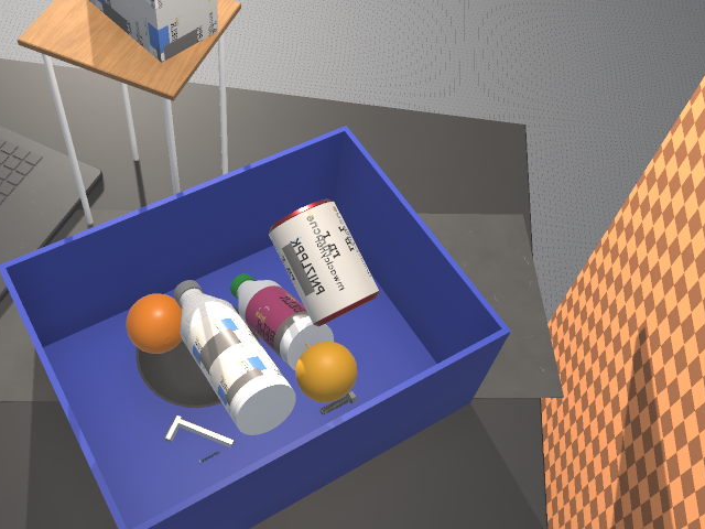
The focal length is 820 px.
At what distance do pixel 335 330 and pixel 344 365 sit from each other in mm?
175

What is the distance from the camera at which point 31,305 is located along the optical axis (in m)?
0.839

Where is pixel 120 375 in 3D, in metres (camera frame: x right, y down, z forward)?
(-0.260, 0.124, 0.903)

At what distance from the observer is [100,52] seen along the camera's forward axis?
2.498 feet

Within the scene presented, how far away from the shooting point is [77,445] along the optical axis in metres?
0.856

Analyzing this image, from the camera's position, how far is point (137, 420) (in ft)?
2.875

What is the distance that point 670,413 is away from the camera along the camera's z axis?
1.083m

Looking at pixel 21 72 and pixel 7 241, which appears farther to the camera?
pixel 21 72

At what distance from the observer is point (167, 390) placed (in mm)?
885

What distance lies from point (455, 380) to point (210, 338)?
24.8cm

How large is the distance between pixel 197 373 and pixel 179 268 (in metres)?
0.125

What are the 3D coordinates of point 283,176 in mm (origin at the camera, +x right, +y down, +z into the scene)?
(-78, -99, 918)

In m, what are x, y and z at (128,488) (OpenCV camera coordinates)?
(-0.232, 0.232, 0.835)

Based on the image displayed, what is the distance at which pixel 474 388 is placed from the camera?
2.929 ft

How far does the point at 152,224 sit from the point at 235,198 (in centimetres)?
9.9

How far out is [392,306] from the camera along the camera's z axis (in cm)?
99.2

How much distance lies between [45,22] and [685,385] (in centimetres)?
85.9

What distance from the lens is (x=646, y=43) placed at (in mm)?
2313

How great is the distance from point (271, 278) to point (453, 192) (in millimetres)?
283
